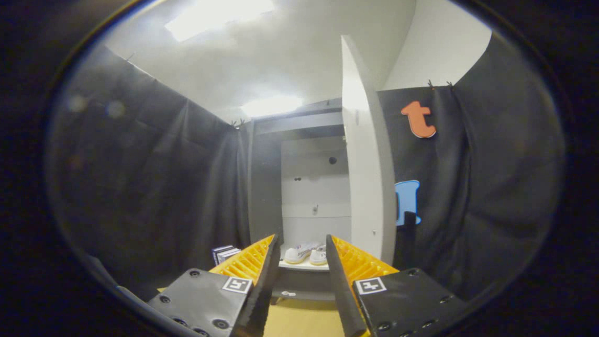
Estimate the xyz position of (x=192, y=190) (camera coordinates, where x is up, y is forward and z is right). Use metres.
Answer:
(-0.142, 0.847, -0.616)

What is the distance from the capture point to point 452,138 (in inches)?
26.78

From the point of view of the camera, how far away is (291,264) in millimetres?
495

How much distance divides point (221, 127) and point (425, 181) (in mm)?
1356

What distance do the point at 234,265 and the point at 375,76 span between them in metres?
2.72

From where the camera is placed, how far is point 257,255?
110mm

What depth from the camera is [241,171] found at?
117.6 centimetres

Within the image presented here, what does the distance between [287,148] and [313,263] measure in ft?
2.04

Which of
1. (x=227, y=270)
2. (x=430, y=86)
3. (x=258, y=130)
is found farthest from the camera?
(x=430, y=86)

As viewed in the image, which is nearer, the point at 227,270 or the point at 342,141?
the point at 227,270

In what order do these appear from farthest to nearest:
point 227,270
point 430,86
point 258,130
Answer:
point 430,86 → point 258,130 → point 227,270

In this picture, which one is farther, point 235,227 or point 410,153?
point 235,227

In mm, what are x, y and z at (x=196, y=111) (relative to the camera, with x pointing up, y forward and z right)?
(380, 831, -614)

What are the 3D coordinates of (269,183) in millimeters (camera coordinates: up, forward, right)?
(-74, 714, -125)

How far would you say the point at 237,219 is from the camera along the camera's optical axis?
3.512 feet

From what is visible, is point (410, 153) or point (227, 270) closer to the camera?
point (227, 270)

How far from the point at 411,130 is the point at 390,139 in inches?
6.12

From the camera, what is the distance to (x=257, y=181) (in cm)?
61.9

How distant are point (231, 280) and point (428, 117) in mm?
1166

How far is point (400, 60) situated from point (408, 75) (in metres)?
0.36

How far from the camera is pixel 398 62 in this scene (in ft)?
4.75

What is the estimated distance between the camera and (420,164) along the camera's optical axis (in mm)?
788

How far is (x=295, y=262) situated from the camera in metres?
0.49
